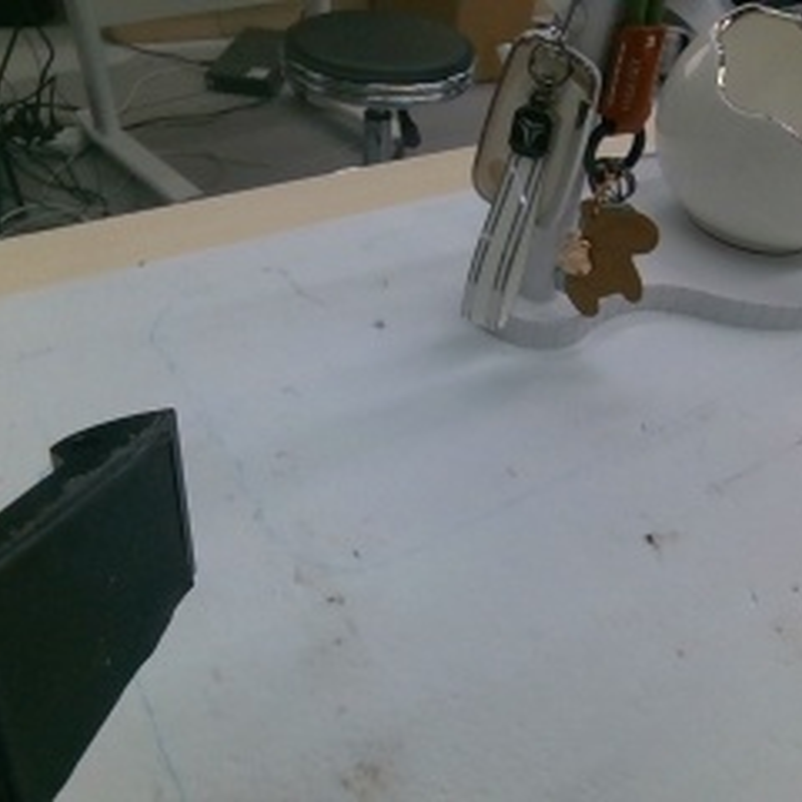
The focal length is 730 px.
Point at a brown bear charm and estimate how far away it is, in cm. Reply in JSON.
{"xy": [609, 269], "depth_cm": 31.0}
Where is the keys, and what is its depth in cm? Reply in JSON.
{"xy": [536, 182], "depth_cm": 28.0}
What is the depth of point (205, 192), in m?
1.60
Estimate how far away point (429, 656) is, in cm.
22.2
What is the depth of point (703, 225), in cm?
39.3
